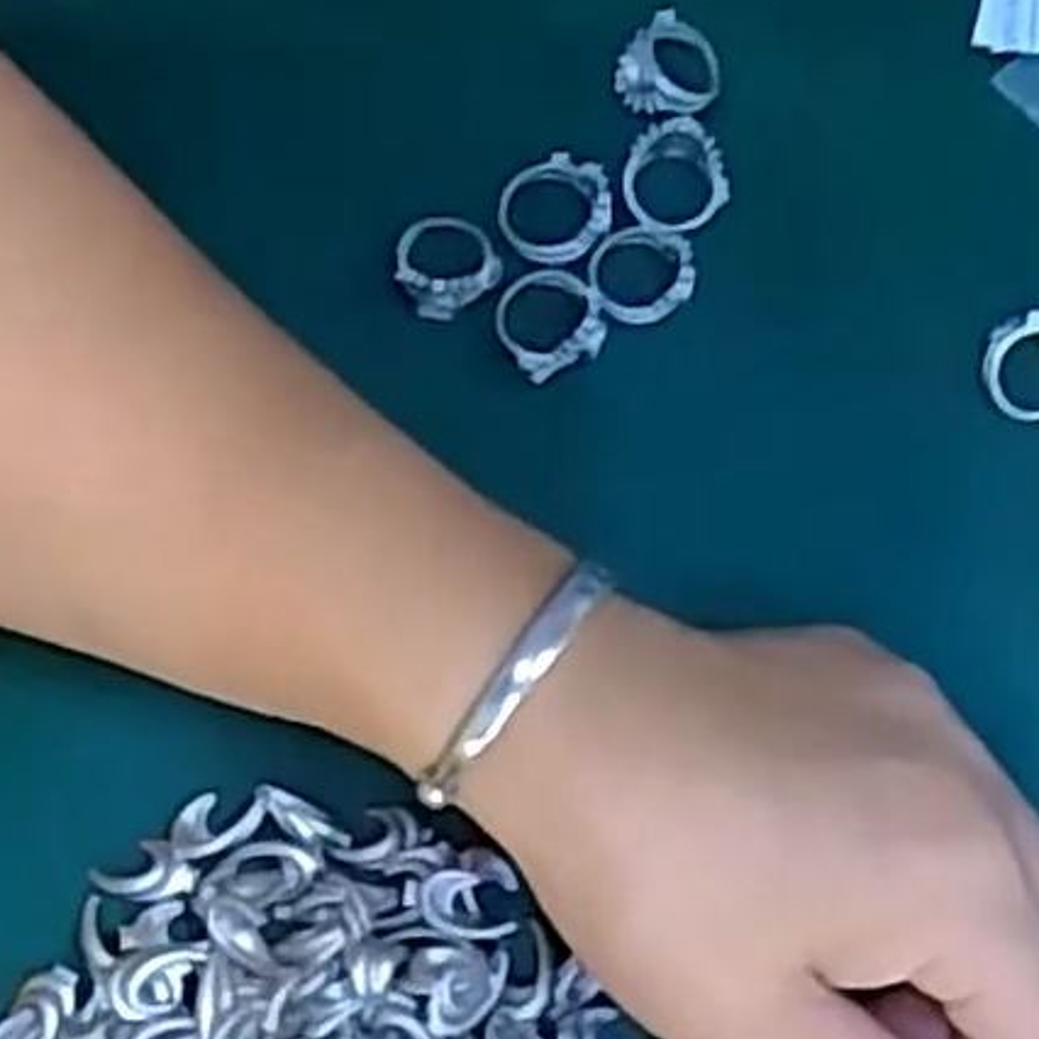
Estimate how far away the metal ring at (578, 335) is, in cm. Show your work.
Opposite edges: (501, 347), (596, 293)
True span ≈ 2.3 cm
Apparent span = √((596 − 501)² + (347 − 293)²) = 109 px
Focal length ≈ 1600 px
Distance from the camera = focal length × true span / apparent span = 1600 × 2.3 / 109 = 33.8 cm
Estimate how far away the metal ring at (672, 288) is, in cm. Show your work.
Opposite edges: (587, 270), (696, 270)
True span ≈ 2.3 cm
Apparent span = 696 − 587 = 109 px
Distance from the camera = focal length × true span / apparent span = 1600 × 2.3 / 109 = 33.8 cm
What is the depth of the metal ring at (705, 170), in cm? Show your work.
Opposite edges: (674, 117), (674, 232)
True span ≈ 2.4 cm
Apparent span = 232 − 117 = 115 px
Distance from the camera = focal length × true span / apparent span = 1600 × 2.4 / 115 = 33.4 cm
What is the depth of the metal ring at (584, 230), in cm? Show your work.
Opposite edges: (496, 209), (612, 209)
True span ≈ 2.4 cm
Apparent span = 612 − 496 = 116 px
Distance from the camera = focal length × true span / apparent span = 1600 × 2.4 / 116 = 33.1 cm
